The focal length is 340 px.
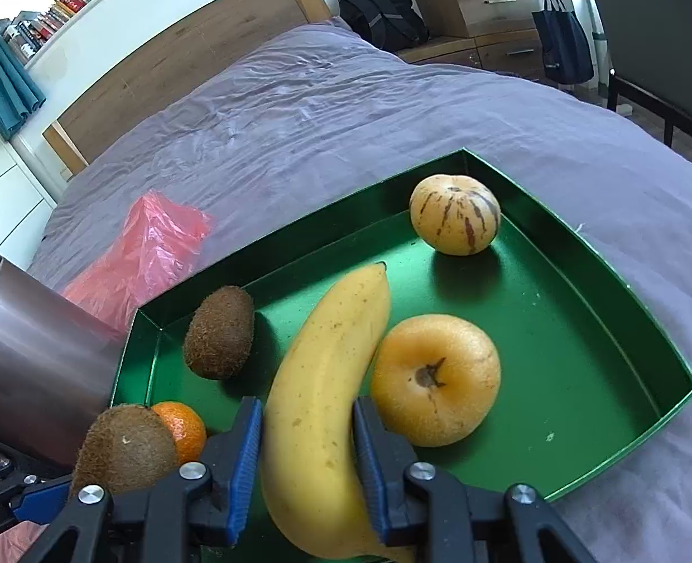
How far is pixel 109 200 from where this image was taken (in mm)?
831

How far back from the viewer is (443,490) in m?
0.067

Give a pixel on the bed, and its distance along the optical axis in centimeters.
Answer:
[343,110], 49.2 centimeters

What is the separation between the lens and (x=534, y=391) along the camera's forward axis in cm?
13.1

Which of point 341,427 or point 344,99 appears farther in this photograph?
point 344,99

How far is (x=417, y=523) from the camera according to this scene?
61 millimetres

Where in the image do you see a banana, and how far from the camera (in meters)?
(321, 390), 0.107 meters

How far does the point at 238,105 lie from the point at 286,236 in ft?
2.706

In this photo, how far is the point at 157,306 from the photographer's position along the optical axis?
255mm

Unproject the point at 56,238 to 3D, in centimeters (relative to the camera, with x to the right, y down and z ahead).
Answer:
(-103.4, -19.0, 91.4)

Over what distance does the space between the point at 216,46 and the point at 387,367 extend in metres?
1.659

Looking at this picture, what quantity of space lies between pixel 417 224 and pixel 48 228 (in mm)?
1552

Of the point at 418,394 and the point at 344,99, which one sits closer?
the point at 418,394

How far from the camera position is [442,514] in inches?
2.32

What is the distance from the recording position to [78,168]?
1.344 meters

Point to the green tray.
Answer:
(650, 345)

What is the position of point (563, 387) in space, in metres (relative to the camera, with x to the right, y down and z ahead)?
(0.100, 0.044, 0.127)

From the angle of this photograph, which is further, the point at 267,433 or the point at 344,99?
the point at 344,99

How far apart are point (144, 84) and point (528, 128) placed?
165.6cm

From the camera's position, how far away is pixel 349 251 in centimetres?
24.3
